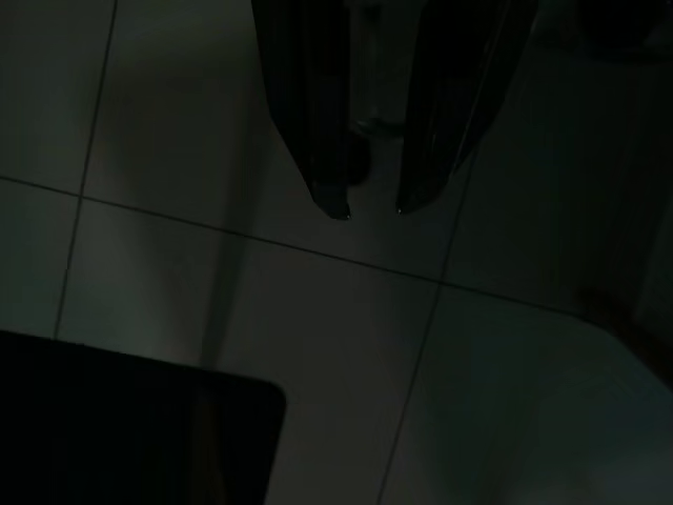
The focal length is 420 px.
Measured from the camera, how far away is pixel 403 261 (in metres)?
0.690

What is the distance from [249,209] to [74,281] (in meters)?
0.299

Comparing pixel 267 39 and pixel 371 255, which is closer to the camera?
pixel 267 39

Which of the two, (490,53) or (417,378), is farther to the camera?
(417,378)

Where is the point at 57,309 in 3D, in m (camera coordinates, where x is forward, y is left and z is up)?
(0.666, 0.450, -0.080)

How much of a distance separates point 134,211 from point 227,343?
0.838 ft

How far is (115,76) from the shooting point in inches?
24.20

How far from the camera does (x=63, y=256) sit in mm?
653

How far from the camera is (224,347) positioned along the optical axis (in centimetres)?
68.9

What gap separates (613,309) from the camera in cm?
68.7

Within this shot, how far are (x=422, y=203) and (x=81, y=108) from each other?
2.236ft

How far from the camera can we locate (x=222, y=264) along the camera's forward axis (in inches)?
26.31

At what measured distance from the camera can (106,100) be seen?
2.033 ft

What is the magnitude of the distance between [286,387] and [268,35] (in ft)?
2.283

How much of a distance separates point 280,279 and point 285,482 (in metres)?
0.378

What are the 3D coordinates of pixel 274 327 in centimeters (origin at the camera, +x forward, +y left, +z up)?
(69.1, 10.2, -11.2)

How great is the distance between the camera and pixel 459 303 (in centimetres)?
71.2

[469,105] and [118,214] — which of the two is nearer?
[469,105]

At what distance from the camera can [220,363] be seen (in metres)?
0.692

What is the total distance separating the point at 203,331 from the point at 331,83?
0.671 m

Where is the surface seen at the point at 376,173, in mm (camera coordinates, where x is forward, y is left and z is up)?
(663, -63, 138)
